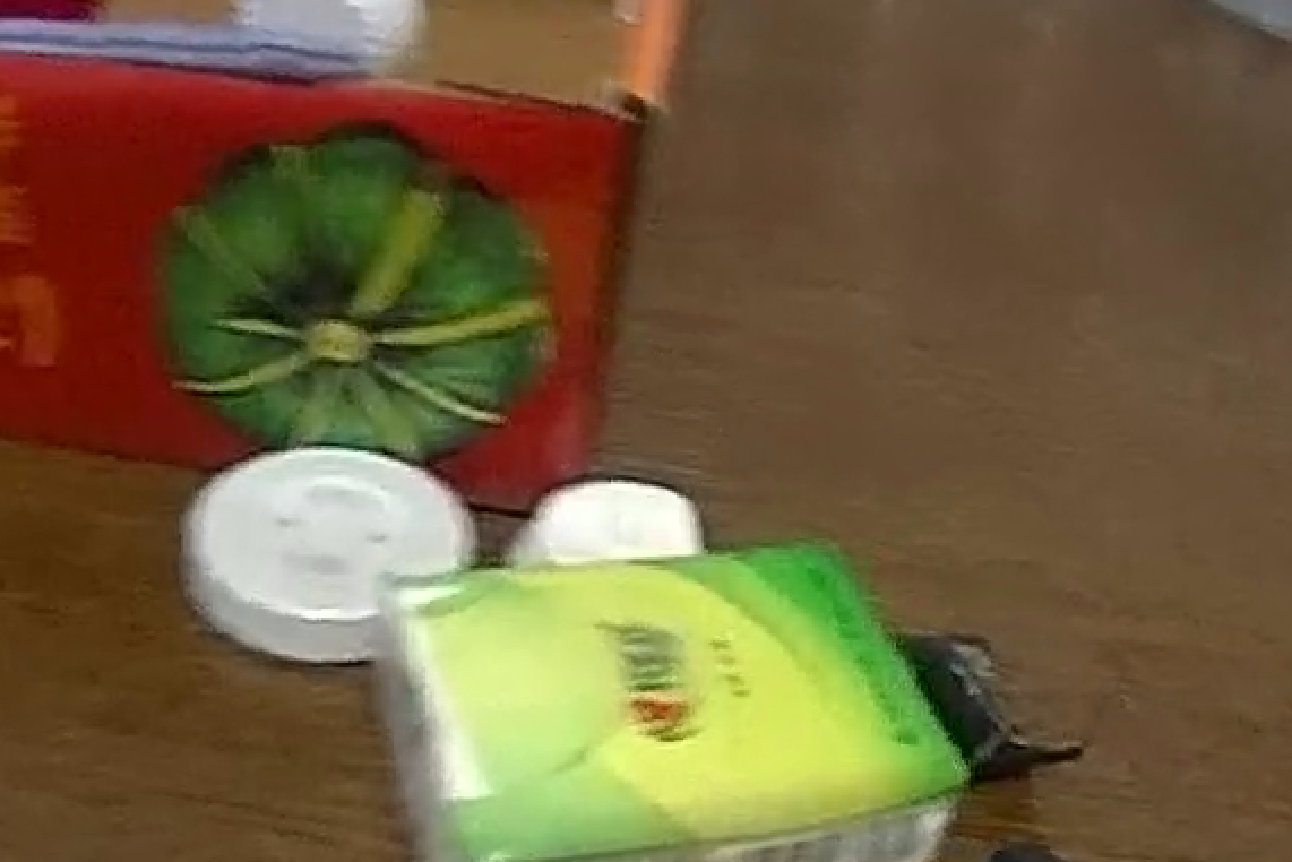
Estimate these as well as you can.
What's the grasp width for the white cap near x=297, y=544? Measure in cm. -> It's about 4.2 cm across.
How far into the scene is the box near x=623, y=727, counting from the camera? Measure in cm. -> Around 20.4 cm.
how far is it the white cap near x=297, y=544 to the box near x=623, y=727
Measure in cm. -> 6.4 cm or so.
